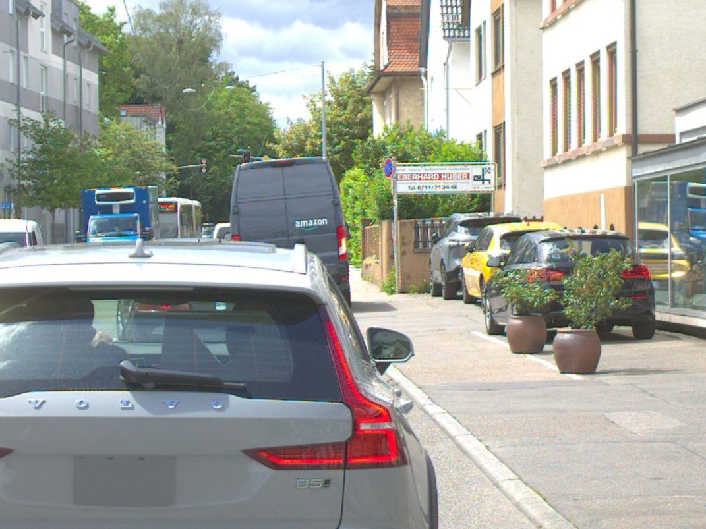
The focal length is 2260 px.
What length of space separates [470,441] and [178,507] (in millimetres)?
10502

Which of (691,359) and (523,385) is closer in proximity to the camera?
(523,385)

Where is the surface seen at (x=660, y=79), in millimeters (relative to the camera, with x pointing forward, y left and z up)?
(37243, -5033, 3017)

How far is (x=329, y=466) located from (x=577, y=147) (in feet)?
132

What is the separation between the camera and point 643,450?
15.3 meters

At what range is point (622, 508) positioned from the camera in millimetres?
12329

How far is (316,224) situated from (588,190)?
6828 millimetres

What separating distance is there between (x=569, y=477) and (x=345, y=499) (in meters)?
7.68

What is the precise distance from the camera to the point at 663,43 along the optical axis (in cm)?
3726

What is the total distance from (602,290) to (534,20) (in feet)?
101

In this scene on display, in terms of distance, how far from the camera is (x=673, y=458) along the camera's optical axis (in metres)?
14.7

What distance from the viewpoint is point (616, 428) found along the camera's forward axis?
1720 cm

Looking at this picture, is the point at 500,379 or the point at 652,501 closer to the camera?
the point at 652,501

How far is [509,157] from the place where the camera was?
5784 centimetres

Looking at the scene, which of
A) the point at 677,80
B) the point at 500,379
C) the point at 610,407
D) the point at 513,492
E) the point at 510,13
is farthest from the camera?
the point at 510,13

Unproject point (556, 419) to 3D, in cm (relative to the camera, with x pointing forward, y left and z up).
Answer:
(1785, -160, -122)

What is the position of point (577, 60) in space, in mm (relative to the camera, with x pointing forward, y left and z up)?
(45460, -4494, 4061)

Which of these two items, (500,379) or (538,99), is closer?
(500,379)

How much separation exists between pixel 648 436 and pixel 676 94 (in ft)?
70.3

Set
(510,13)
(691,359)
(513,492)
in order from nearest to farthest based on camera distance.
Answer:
1. (513,492)
2. (691,359)
3. (510,13)

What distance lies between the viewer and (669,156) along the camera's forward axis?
1216 inches

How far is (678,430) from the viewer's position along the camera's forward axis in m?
16.9

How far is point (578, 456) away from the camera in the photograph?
49.6 feet
